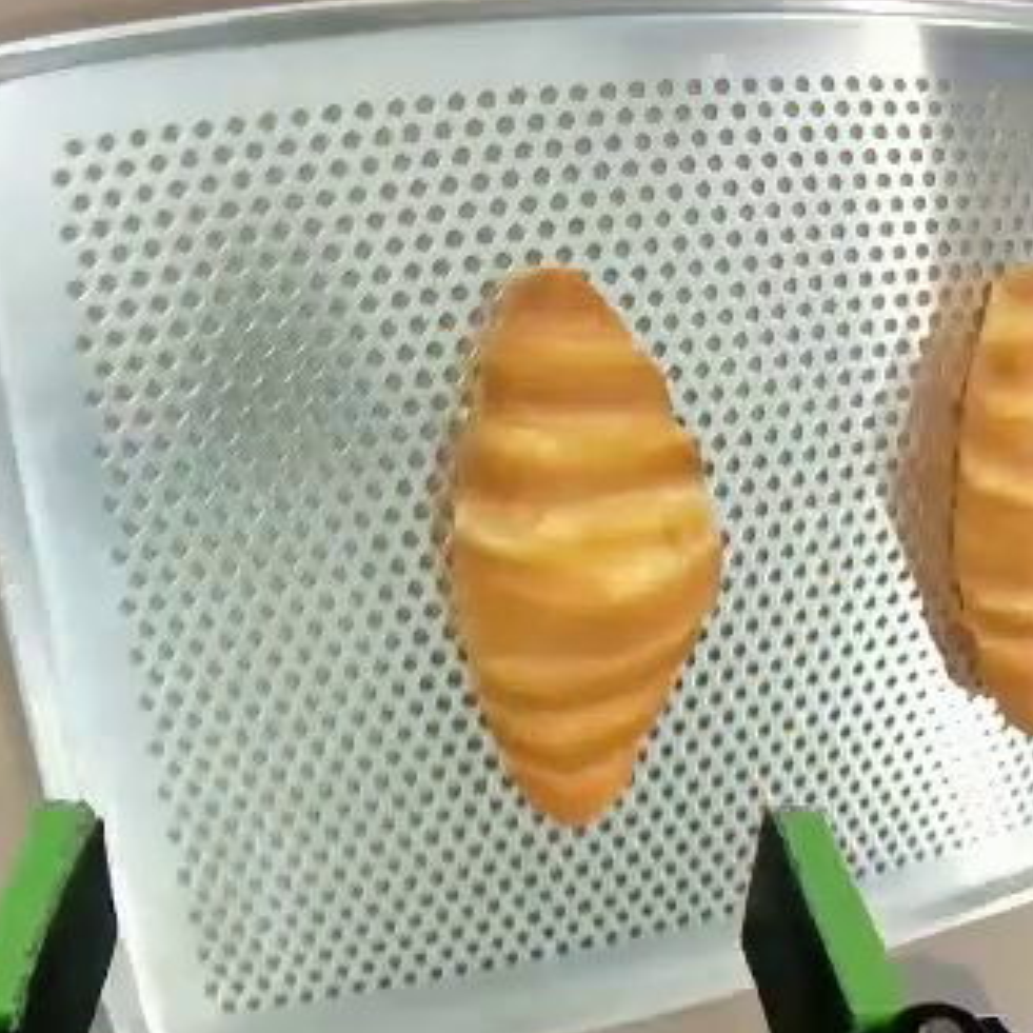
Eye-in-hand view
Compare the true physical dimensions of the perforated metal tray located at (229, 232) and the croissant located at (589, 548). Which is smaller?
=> the croissant
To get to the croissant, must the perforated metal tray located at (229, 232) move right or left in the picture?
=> right
